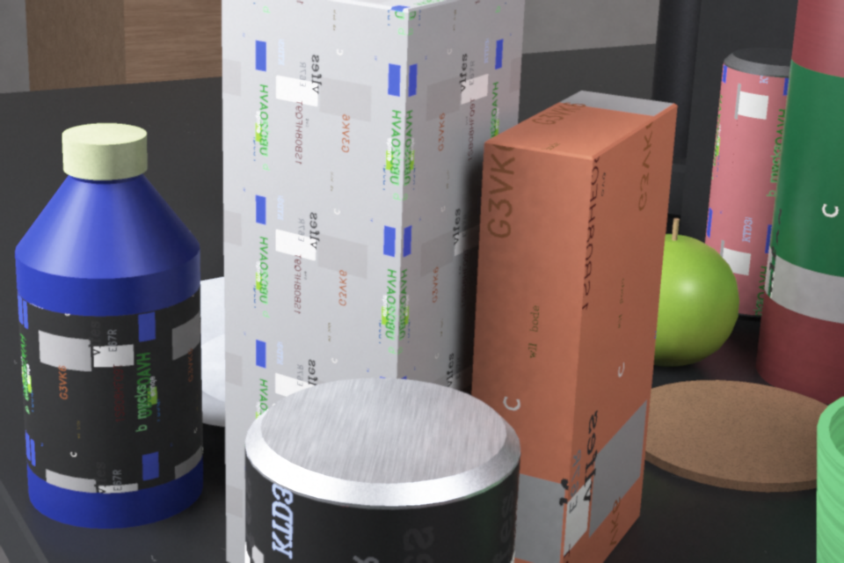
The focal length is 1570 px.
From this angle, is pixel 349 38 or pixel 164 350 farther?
pixel 164 350

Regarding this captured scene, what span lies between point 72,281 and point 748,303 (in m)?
0.39

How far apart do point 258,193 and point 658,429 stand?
9.65 inches

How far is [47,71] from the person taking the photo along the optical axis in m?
2.23

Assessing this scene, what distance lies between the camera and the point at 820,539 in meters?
0.42

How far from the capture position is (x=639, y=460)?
59.5 cm

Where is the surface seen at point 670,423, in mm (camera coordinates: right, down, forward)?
(108, 62, 683)

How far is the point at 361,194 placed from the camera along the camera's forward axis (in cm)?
48.8

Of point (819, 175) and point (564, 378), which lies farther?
point (819, 175)

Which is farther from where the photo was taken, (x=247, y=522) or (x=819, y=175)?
(x=819, y=175)

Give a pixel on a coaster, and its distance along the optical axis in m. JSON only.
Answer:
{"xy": [735, 435], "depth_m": 0.675}

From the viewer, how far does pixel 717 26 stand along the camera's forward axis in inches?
34.60

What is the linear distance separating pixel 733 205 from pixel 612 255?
0.30 m

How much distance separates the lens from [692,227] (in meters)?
0.92

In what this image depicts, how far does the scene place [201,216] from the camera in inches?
37.30

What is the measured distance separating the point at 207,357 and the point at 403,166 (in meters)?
0.28

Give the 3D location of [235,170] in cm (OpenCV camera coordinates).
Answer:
(-6.1, -3.6, 51.4)

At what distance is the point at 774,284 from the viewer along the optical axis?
728 millimetres
